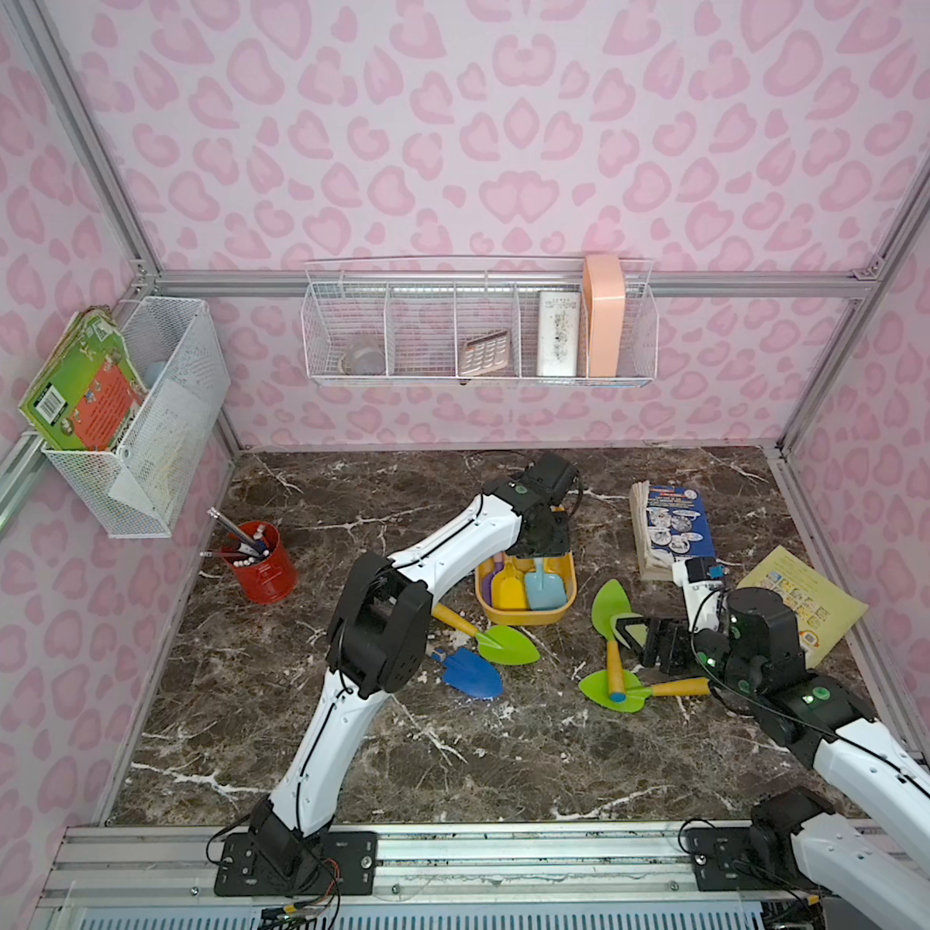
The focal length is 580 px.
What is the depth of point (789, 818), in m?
0.649
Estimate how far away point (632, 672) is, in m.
0.915
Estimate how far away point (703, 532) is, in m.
1.071
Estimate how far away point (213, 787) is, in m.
0.815
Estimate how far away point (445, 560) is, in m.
0.624
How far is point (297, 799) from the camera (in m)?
0.636
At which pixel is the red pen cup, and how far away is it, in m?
(253, 549), 0.974 m
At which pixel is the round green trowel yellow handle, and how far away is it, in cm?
(597, 685), 89.4 cm
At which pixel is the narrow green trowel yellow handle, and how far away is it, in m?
(612, 601), 0.985 m
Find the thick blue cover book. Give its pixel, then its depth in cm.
(671, 524), 107.3 cm
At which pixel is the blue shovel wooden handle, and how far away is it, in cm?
(467, 670), 91.8 cm
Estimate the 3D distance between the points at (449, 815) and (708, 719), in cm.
40.5
